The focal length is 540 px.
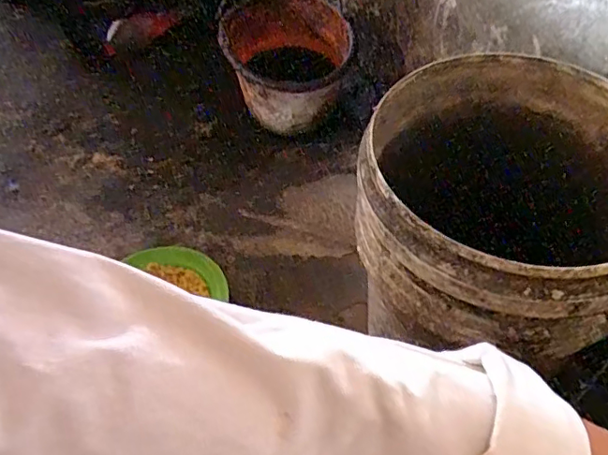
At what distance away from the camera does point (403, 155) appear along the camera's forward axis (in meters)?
0.675

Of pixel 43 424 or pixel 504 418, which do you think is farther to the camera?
pixel 504 418

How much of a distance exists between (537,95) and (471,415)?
478 mm

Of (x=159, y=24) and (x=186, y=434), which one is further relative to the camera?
(x=159, y=24)

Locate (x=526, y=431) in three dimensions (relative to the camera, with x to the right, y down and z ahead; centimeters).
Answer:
(10.6, 9.7, 25.4)

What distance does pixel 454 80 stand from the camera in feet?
2.028

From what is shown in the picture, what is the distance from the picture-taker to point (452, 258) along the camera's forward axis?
0.442 meters

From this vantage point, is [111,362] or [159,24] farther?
[159,24]

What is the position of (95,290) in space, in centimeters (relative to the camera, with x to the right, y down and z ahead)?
(-8.4, 2.5, 22.7)

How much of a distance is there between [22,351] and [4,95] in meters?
1.230

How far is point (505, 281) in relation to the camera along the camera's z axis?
42.6 centimetres

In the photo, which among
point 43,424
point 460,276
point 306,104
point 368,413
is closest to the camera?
point 43,424

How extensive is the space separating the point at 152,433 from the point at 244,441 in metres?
0.037

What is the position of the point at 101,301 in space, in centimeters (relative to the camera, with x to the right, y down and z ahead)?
(-8.1, 3.0, 22.6)

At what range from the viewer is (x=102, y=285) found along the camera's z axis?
230 mm

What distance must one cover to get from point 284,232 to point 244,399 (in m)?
0.770

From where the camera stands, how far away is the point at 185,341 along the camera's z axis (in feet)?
0.747

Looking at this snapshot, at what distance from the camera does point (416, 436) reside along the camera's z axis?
252 mm

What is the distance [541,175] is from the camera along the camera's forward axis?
0.643 metres

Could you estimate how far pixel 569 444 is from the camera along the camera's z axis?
0.258m

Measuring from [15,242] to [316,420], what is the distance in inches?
5.55

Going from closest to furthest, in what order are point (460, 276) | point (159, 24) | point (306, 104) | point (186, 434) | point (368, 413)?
point (186, 434) → point (368, 413) → point (460, 276) → point (306, 104) → point (159, 24)

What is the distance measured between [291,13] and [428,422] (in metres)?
0.994
